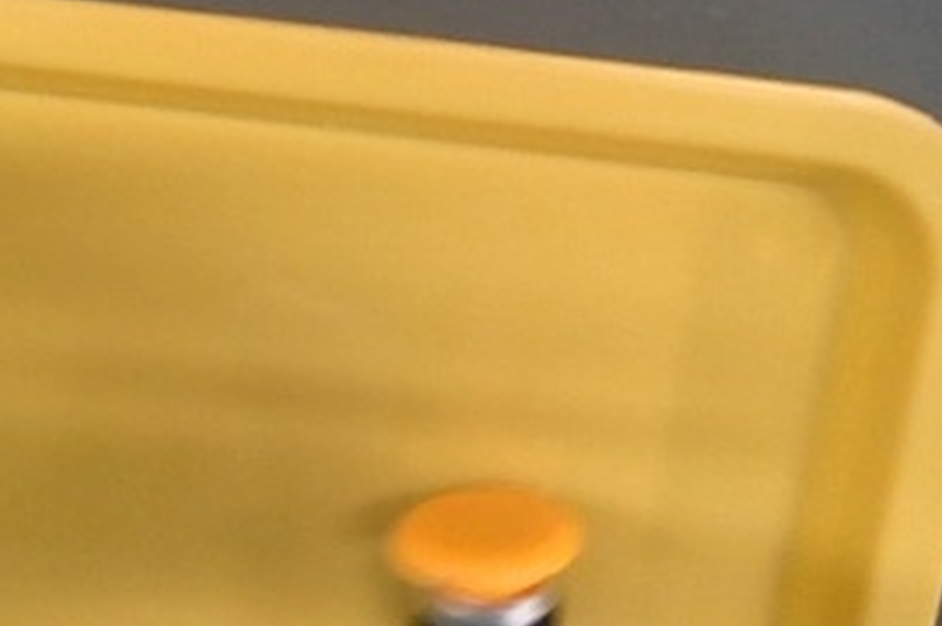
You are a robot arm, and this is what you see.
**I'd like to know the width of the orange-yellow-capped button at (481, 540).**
Maybe 39 millimeters.

